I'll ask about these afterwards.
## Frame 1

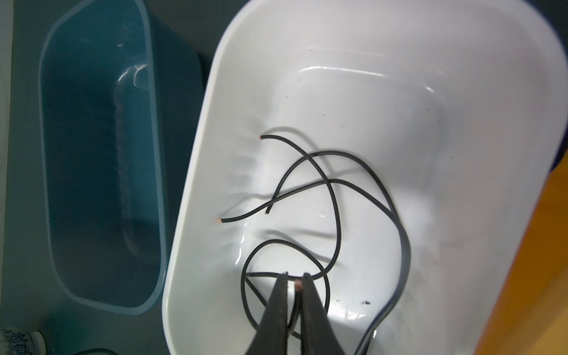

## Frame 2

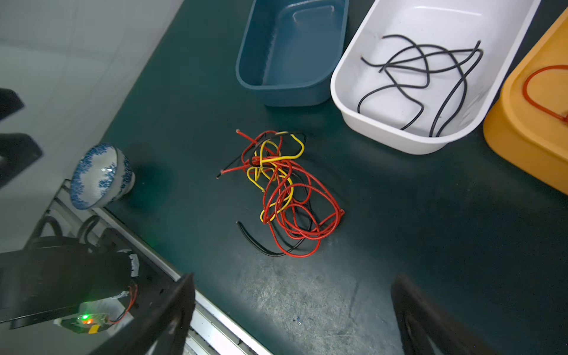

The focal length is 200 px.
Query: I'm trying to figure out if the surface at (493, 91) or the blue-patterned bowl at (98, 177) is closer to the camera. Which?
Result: The surface at (493, 91).
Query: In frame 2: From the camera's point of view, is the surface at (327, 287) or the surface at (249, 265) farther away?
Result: The surface at (249, 265).
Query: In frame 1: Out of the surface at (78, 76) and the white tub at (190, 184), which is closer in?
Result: The white tub at (190, 184).
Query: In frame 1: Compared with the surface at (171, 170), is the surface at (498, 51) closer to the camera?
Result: Yes.
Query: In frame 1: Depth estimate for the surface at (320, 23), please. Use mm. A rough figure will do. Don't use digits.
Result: One hundred twenty millimetres.
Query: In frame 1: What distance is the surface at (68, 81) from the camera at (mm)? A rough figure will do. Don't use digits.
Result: Two hundred thirteen millimetres.
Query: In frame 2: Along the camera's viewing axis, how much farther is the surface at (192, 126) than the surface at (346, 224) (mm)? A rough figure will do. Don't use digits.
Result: One hundred forty millimetres.
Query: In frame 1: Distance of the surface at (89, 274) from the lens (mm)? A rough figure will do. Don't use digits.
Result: Two hundred millimetres.
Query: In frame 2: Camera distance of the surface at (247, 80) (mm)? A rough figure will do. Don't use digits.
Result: Three hundred twenty-nine millimetres.
